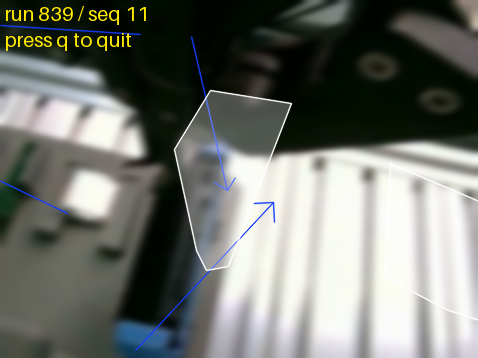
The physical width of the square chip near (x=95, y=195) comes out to 32 millimeters.
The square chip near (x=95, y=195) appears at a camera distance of 309 millimeters.
